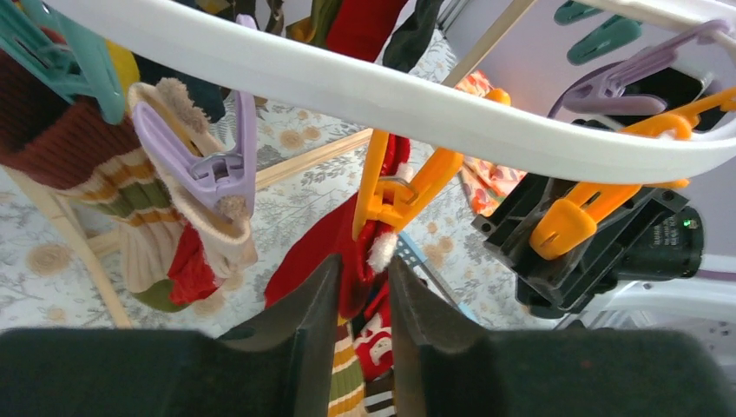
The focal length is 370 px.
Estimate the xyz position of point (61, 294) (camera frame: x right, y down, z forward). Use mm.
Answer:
(-354, 94, 422)

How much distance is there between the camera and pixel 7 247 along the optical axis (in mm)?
418

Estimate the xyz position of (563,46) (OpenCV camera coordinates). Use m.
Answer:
(0.406, -0.348, 0.775)

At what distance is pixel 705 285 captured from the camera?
33.6 centimetres

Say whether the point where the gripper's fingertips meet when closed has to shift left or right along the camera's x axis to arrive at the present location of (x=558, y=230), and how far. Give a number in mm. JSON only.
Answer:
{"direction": "right", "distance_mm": 88}

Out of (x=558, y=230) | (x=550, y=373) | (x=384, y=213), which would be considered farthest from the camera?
(x=558, y=230)

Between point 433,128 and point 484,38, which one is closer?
point 433,128

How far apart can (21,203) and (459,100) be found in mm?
560

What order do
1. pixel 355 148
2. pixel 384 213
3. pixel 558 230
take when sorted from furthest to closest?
1. pixel 355 148
2. pixel 558 230
3. pixel 384 213

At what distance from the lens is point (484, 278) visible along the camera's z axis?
0.686 metres

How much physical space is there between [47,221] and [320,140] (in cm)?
39.2

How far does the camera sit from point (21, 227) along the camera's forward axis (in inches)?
16.92

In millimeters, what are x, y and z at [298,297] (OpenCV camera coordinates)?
(-19, 22, 98)

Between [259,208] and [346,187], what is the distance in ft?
0.502

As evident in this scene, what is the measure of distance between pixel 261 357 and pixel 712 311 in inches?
17.99

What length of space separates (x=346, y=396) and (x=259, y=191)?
1.030 ft

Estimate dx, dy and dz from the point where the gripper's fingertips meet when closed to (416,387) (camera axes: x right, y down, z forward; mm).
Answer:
(11, 13, -82)

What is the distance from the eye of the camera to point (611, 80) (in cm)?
22.5

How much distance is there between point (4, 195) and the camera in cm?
43.5

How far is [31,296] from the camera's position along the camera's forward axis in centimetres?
41.1

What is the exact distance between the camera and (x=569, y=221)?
0.167m

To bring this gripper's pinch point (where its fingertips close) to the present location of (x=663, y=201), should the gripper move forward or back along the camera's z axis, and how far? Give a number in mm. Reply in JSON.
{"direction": "forward", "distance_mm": 66}

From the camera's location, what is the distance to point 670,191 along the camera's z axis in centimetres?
21.5

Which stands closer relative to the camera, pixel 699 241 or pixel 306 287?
pixel 306 287

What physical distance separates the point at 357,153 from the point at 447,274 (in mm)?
267

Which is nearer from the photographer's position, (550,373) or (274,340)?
(550,373)

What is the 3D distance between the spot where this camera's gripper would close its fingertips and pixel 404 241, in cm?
40.7
